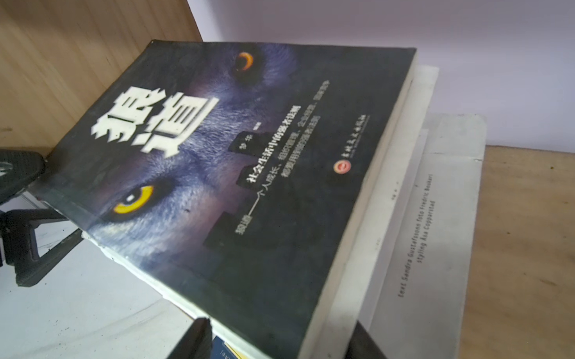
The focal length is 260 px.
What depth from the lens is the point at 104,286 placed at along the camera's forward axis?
1.559ft

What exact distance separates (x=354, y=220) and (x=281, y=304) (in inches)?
1.52

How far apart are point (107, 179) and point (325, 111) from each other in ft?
0.41

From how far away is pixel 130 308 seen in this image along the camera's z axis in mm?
433

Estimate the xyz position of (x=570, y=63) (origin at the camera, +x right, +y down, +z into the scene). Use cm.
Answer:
(27.1, -10.4, 27.1)

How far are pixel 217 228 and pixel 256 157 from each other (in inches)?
1.42

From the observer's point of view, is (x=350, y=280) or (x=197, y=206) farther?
(x=197, y=206)

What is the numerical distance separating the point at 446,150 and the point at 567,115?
9.63 inches

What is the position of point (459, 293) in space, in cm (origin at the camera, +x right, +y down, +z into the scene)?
(7.6, 4.8, 12.3)

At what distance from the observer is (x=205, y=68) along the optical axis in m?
0.18

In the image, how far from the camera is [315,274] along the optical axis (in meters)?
0.09

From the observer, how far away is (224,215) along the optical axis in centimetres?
11.1

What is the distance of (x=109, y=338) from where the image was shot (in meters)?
0.41

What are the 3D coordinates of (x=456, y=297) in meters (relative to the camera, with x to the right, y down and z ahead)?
(0.074, 0.049, 0.122)

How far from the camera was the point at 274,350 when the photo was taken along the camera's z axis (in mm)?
79

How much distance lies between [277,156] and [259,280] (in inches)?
2.08

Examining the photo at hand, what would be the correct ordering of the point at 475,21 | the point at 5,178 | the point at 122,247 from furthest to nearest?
the point at 475,21
the point at 5,178
the point at 122,247

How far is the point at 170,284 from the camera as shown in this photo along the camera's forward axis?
9.9 centimetres

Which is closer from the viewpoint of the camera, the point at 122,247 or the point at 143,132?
the point at 122,247

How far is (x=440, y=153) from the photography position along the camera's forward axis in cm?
17.1

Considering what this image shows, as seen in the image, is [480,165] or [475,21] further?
[475,21]

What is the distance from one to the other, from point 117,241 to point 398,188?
0.411 feet

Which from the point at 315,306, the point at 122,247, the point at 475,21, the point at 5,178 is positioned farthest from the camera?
the point at 475,21
